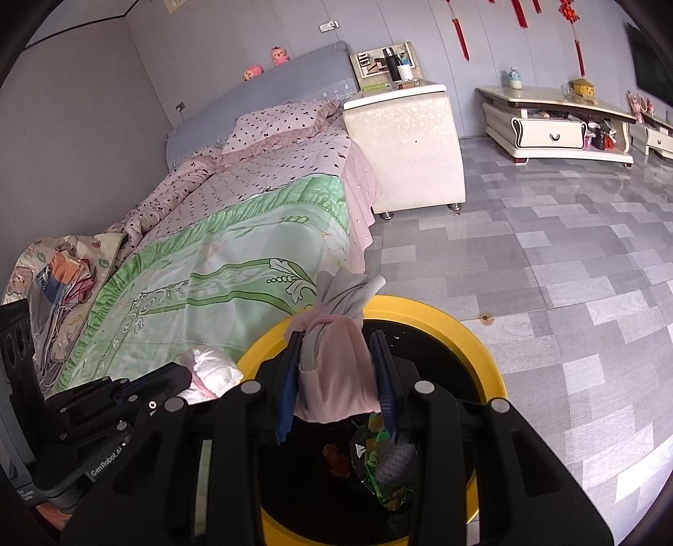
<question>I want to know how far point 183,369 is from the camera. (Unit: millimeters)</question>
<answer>Maybe 147 millimeters.</answer>
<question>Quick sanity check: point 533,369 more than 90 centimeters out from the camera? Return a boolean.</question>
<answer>false</answer>
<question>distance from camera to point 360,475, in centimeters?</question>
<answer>The camera is 27.6 centimeters from point 360,475.</answer>
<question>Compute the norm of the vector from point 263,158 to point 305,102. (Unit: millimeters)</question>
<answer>approx 497 millimeters</answer>
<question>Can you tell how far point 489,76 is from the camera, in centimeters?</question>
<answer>Estimated at 135.3 centimeters.</answer>
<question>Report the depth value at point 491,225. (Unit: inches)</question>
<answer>It's 38.7 inches away.</answer>
